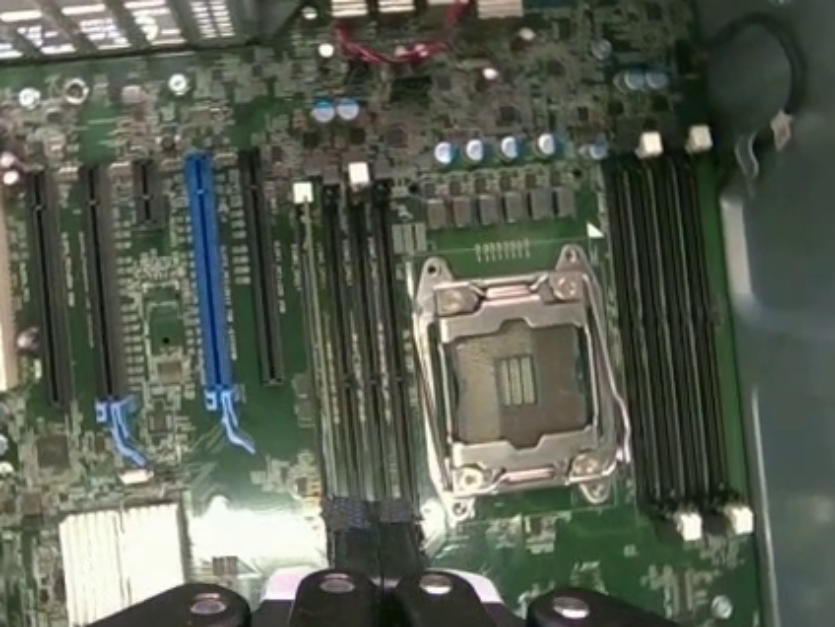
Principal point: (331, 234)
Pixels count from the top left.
Input: Where would the processor socket be in the camera's coordinate system (x right, y down, z forward)? Give x, y, z in m.
Output: [0.076, 0.067, 0.309]
